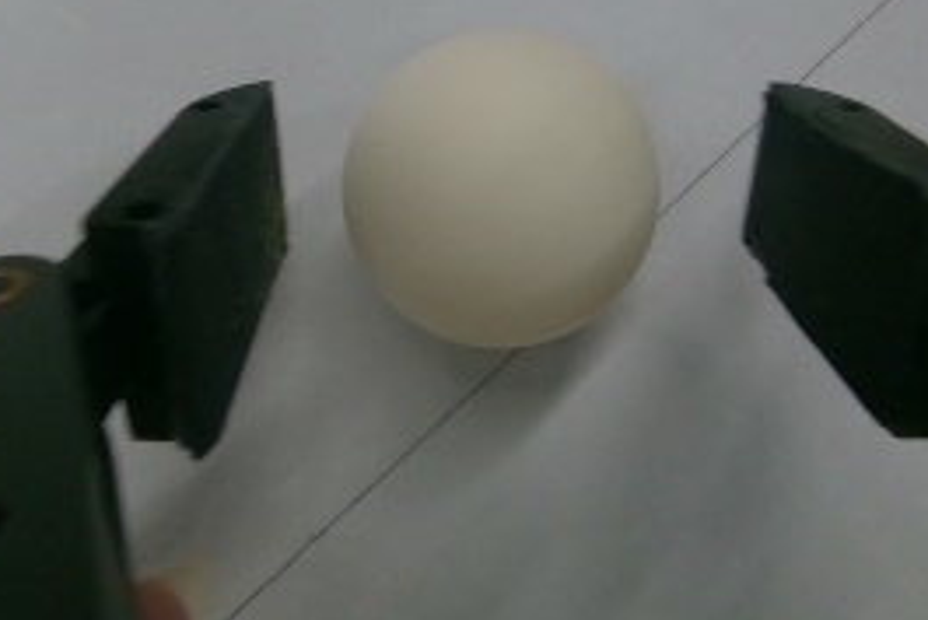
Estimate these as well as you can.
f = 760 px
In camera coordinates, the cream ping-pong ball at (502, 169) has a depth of 83 millimetres.
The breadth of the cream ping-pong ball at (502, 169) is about 37 millimetres.
